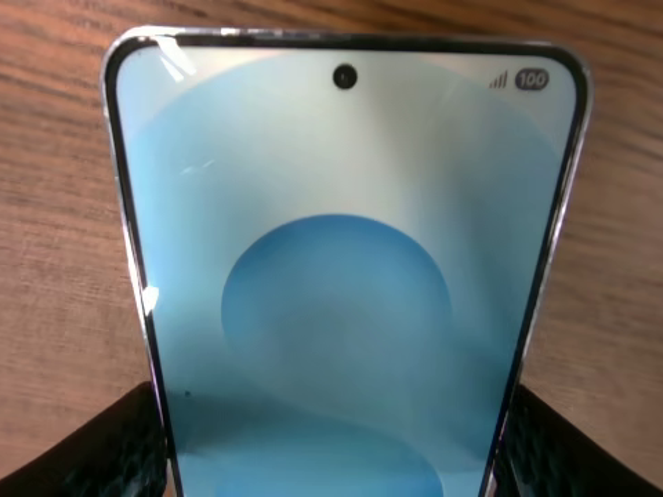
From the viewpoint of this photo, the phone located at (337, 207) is 2.9 inches away.
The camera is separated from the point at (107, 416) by 3.0 inches.
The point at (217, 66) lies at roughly 2.6 inches from the camera.
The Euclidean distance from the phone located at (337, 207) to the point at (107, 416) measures 2.1 inches.
